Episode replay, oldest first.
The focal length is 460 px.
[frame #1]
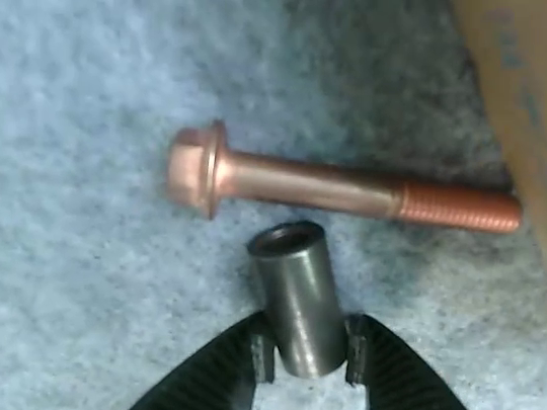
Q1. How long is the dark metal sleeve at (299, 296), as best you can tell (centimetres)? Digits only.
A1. 3.8

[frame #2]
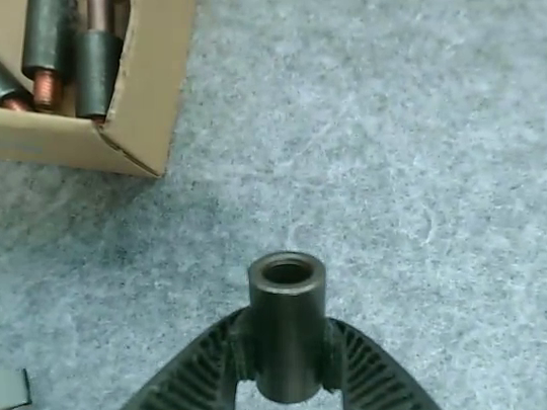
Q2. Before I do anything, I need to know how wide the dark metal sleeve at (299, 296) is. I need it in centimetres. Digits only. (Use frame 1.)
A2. 1.7

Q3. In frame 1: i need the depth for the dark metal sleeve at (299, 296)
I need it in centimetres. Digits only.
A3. 9.9

